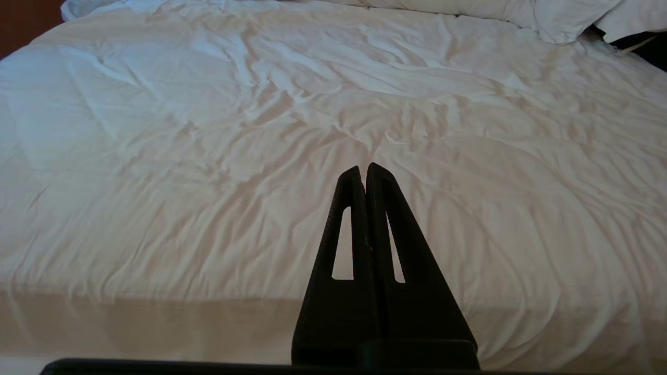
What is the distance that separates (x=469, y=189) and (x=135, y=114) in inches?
22.39

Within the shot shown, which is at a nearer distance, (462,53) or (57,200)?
(57,200)

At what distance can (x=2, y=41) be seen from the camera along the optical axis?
146.6 centimetres

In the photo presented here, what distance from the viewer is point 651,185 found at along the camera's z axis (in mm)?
507

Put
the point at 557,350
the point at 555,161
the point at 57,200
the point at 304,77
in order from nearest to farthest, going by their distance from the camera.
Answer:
1. the point at 557,350
2. the point at 57,200
3. the point at 555,161
4. the point at 304,77

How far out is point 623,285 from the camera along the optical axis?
39.0 centimetres

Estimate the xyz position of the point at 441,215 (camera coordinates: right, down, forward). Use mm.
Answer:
(142, 30, 451)

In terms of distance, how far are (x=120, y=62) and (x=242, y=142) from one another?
0.428 m

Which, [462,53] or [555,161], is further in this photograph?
[462,53]

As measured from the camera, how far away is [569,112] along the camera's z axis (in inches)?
26.10

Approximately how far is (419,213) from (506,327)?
16.8 centimetres

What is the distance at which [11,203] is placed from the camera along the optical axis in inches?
17.03

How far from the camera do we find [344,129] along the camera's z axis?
590 mm

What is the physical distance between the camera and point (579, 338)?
394 millimetres

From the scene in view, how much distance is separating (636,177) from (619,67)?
517mm

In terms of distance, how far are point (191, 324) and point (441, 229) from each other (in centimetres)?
33.1

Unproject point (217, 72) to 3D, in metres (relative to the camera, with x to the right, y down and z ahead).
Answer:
(-0.252, -0.260, 0.725)

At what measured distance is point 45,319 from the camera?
41.4cm

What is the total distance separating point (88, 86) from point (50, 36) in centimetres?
32.4

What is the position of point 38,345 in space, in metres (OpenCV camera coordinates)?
(-0.388, 0.199, 0.439)

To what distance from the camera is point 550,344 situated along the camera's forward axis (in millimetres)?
402

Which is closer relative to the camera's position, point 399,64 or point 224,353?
point 224,353

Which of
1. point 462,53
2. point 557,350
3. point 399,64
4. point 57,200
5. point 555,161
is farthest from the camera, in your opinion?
point 462,53
